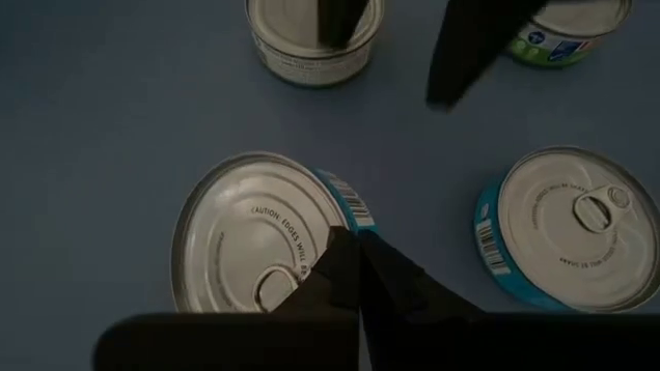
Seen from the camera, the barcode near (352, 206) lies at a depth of 11.8cm.
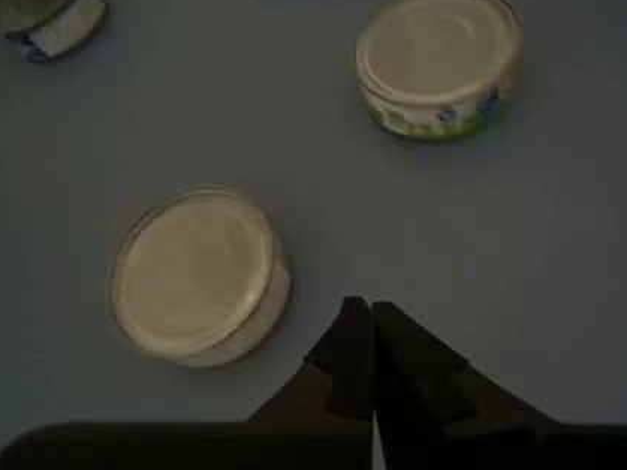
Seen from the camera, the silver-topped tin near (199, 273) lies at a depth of 22.8cm.
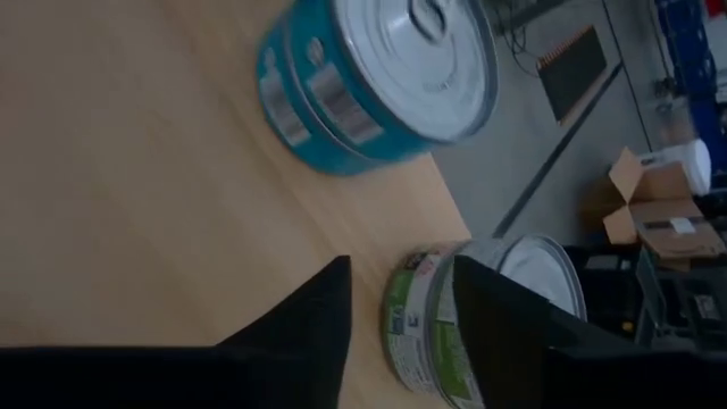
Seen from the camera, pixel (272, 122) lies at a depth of 15.6cm.
